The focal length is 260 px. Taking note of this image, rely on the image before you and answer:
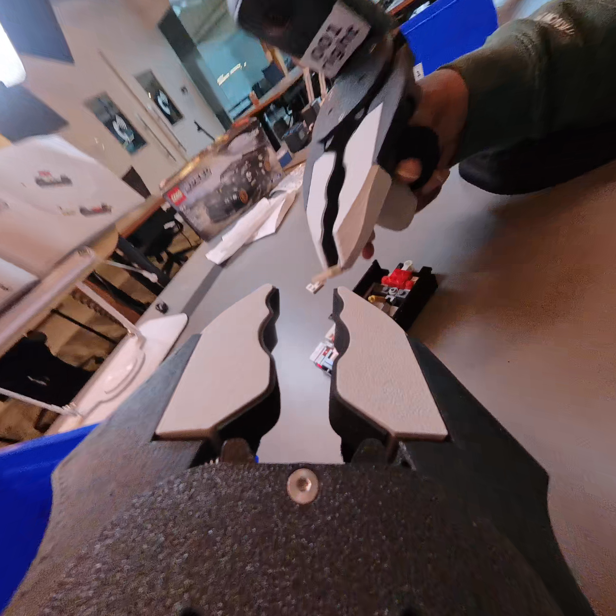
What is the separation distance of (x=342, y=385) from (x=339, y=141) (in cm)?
17.8

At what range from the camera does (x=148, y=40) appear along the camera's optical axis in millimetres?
4454

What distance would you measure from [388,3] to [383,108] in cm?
307.9

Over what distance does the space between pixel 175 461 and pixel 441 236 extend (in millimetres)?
279

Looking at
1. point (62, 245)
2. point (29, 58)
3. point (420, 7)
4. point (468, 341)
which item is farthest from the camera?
point (29, 58)

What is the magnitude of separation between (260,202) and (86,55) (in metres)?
5.703

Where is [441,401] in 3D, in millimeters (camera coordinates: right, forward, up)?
(36, 70, -25)

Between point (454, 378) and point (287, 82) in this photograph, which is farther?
point (287, 82)

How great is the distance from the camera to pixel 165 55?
4690 mm

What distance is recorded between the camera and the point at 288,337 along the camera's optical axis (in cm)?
27.7

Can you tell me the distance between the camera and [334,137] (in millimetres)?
182

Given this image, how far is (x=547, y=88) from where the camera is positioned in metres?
0.183

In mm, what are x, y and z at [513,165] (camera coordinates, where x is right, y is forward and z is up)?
(194, 245, 135)

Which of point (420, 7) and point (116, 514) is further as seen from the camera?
point (420, 7)

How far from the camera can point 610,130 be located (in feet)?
0.689

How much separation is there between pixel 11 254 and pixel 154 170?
17.812 ft

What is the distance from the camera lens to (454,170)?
318 millimetres

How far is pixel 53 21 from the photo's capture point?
0.403 meters

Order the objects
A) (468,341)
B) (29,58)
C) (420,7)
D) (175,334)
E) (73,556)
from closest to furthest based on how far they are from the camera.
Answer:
(73,556), (468,341), (175,334), (420,7), (29,58)

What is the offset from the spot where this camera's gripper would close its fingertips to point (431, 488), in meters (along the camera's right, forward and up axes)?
(0.024, -0.094, -0.044)

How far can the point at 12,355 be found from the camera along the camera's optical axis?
5.271 ft

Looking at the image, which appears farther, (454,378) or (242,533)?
(454,378)

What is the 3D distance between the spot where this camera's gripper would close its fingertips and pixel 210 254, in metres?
0.492

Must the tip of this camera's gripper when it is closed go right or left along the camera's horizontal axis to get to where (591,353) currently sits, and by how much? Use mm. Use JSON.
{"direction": "right", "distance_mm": 159}

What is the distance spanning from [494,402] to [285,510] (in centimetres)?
15.7

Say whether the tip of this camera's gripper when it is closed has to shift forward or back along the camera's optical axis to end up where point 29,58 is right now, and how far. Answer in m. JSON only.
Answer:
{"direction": "forward", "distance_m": 3.208}

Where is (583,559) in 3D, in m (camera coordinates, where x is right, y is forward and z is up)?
(0.111, 0.104, -0.101)
